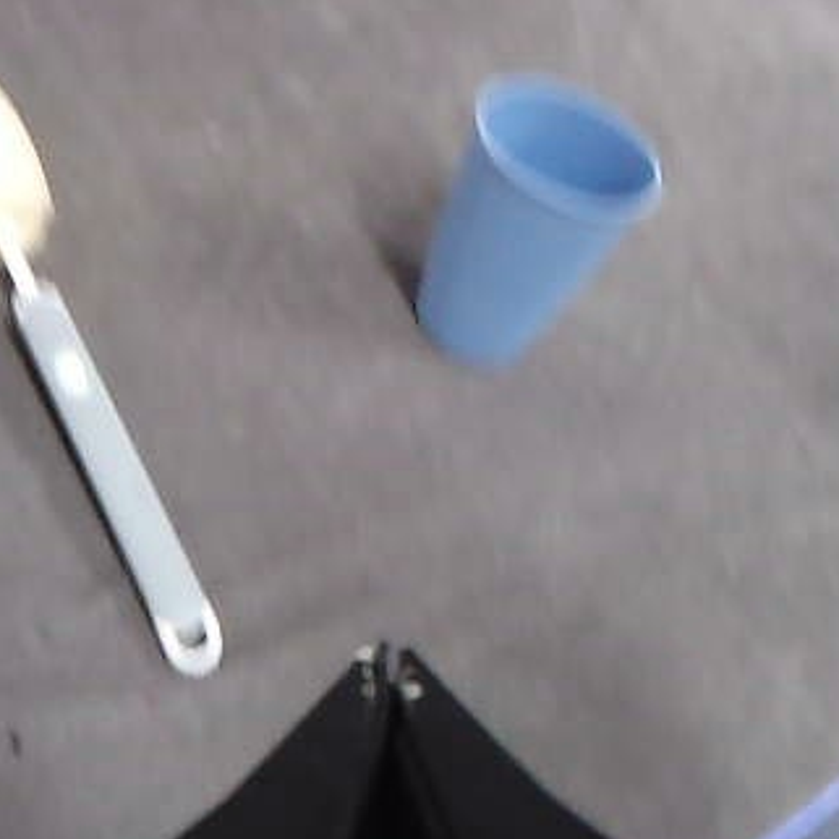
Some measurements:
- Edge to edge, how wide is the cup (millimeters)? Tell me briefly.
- For the cup, the width is 69 mm.
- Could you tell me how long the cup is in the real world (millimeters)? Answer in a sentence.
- In the real world, the longest dimension of the cup is about 124 mm.
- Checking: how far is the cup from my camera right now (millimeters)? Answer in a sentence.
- From where the picture was taken, the cup is about 482 mm away.
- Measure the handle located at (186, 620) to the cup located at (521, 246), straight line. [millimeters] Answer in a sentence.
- Taking depth into account, the handle located at (186, 620) and the cup located at (521, 246) are 204 mm apart.
